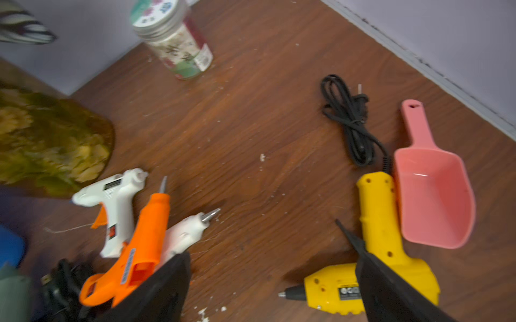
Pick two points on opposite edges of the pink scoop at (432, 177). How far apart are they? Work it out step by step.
True size ≈ 12.4 cm
Opposite edges: (426, 119), (441, 247)
Apparent size = √((441 − 426)² + (247 − 119)²) = 129 px
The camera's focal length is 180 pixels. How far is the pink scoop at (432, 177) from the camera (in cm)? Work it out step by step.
Distance from the camera = focal length × true size / apparent size = 180 × 12.4 / 129 = 17.3 cm
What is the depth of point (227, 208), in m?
0.235
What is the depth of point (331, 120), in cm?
24.5
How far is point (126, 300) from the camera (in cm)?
6.0
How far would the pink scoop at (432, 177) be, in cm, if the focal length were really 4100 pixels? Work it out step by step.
Distance from the camera = focal length × true size / apparent size = 4100 × 12.4 / 129 = 394.1 cm
